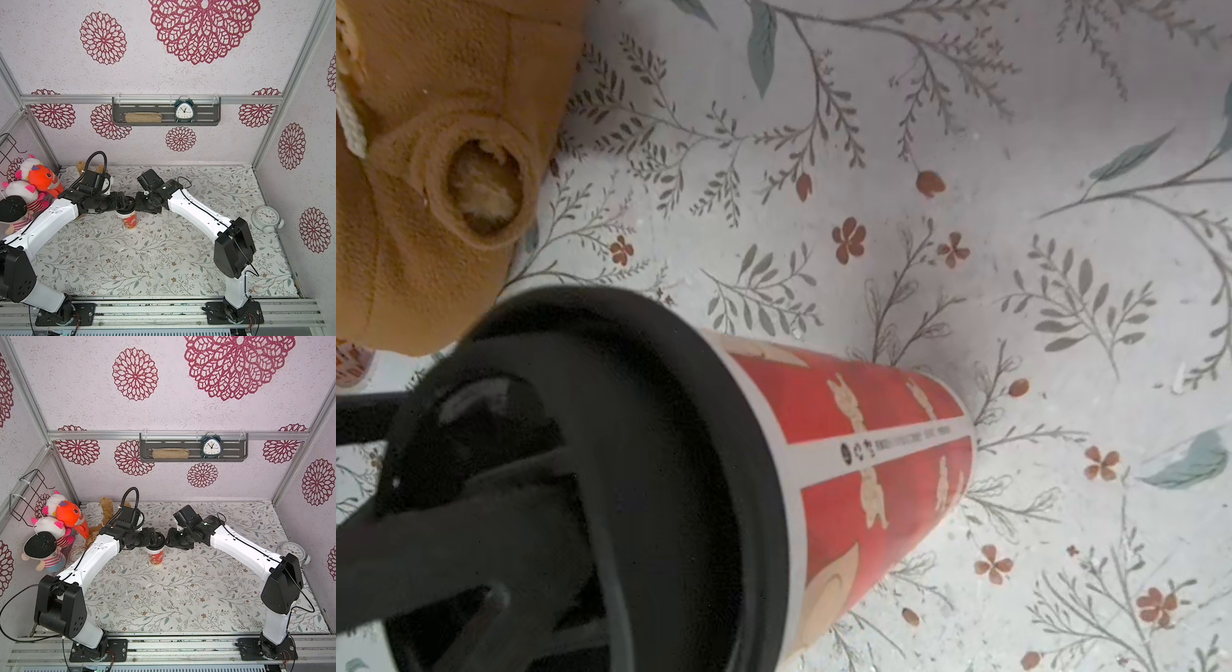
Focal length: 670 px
depth reading for pixel x=892, y=588 (cm):
27
Distance (the black round lid seen at x=681, y=487, pixel x=1087, y=350) (cm):
18
pixel x=577, y=203 distance to camera (cm):
37
